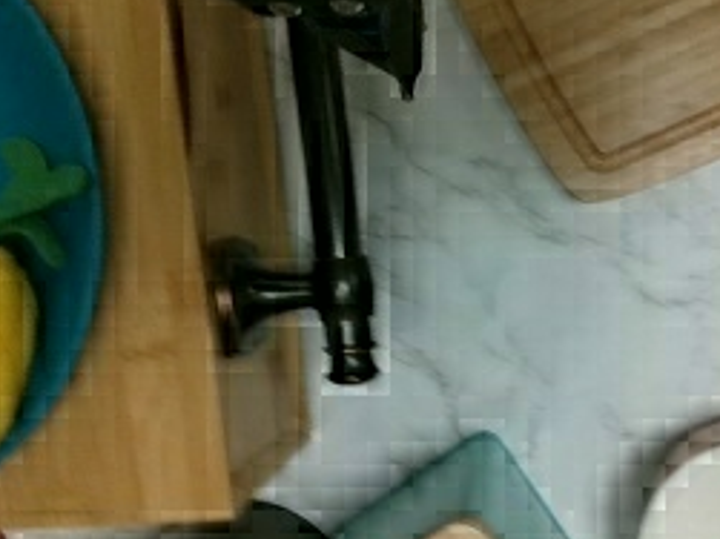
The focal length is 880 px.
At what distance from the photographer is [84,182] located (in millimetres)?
335

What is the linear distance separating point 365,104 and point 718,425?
24.8 centimetres

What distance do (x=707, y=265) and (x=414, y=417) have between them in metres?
0.18

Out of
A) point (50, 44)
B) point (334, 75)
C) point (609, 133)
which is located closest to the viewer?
point (50, 44)

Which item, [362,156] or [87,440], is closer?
[87,440]

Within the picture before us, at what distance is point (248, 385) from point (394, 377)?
10.5 cm

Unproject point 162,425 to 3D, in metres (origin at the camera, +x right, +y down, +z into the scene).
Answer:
(-0.079, 0.063, 0.369)

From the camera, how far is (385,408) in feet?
1.59

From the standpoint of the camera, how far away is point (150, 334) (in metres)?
0.37

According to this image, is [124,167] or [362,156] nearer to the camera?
[124,167]

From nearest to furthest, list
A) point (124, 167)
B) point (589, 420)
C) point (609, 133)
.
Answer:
1. point (124, 167)
2. point (609, 133)
3. point (589, 420)

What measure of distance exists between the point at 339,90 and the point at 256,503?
0.778 ft

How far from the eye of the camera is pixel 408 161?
0.47 m

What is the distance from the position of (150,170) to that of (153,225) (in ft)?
0.07

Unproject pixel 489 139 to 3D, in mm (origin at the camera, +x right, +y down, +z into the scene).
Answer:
(68, -69, 464)

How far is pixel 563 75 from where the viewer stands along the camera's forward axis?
0.43m

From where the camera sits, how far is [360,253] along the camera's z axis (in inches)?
15.47

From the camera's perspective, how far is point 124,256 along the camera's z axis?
1.195ft

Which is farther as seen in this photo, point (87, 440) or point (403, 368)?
point (403, 368)

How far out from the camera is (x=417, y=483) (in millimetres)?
462

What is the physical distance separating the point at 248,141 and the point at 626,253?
202 millimetres

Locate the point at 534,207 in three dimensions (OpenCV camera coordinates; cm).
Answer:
(9.2, -3.3, 46.1)

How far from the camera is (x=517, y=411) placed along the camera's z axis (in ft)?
1.55
